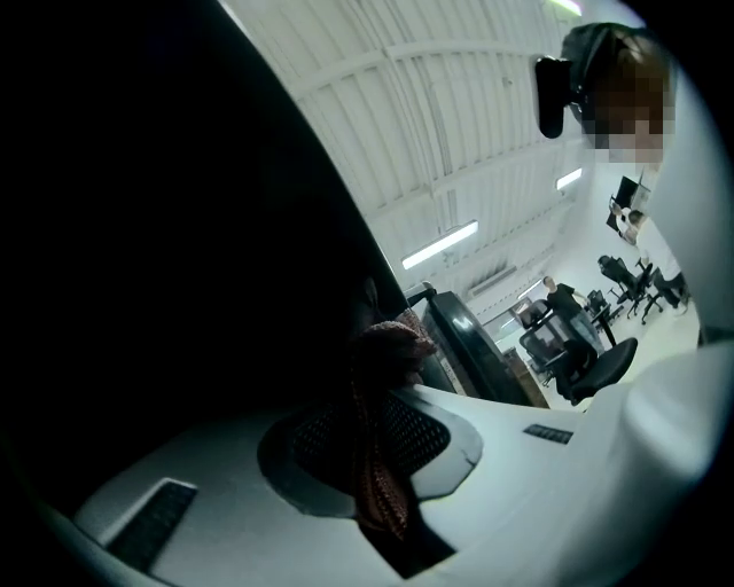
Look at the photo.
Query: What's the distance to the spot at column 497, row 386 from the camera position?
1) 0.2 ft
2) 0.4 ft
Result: 2
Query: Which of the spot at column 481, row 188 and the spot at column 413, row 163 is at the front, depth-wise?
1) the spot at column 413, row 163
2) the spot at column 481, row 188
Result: 1
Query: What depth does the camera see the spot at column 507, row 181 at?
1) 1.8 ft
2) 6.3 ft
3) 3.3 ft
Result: 2
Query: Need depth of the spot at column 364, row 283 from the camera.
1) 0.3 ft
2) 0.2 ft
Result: 1
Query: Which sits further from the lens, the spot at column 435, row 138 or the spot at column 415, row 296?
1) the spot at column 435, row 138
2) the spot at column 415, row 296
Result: 1
